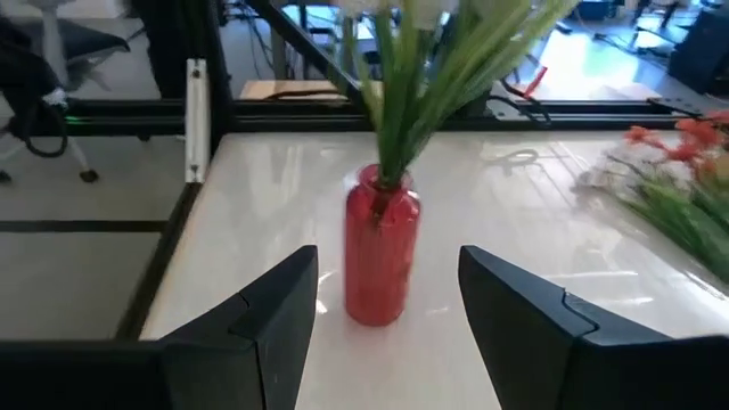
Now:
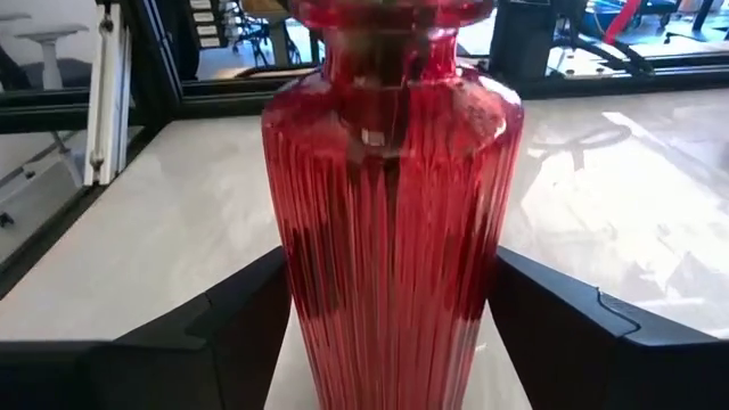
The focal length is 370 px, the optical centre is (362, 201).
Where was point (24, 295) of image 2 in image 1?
[187, 250]
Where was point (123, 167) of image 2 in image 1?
[208, 169]
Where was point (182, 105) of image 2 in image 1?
[236, 123]
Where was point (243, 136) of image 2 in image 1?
[281, 149]
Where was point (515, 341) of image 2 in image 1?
on the gripper
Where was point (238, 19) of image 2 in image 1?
[234, 0]
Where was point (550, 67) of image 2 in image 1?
[488, 109]
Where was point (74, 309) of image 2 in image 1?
[217, 258]
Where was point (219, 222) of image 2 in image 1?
[281, 213]
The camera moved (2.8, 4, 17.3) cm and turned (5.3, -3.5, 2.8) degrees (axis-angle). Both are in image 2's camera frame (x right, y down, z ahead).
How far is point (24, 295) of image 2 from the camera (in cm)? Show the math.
In image 1: (187, 250)
Lens distortion: small
With the camera's turn undone = (187, 250) rotated by (-5.3, 3.5, -2.8) degrees = (215, 292)
Disparity in x = 215 - 24 = 191 px
Pixels from centre = 215 - 362 = -147 px
Depth = (focal length * move right - pixels from centre * move ahead) / disparity = (370 * 2.8 - (-147) * 17.3) / 191 = (1036 - (-2543.1)) / 191 = 3579.1 / 191 = 18.7 cm
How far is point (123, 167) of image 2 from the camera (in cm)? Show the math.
In image 1: (208, 169)
Lens distortion: small
With the camera's turn undone = (208, 169) rotated by (-5.3, 3.5, -2.8) degrees = (234, 210)
Disparity in x = 234 - 123 = 111 px
Pixels from centre = 234 - 362 = -128 px
Depth = (focal length * move right - pixels from centre * move ahead) / disparity = (370 * 2.8 - (-128) * 17.3) / 111 = (1036 - (-2214.4)) / 111 = 3250.4 / 111 = 29.3 cm
